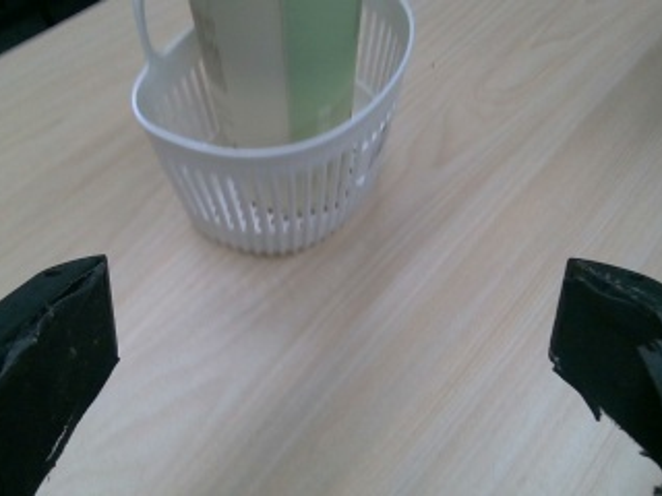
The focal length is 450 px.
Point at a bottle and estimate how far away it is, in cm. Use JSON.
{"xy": [288, 63], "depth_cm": 20.5}
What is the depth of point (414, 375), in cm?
23.8
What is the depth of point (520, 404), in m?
0.229
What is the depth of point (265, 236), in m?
0.256
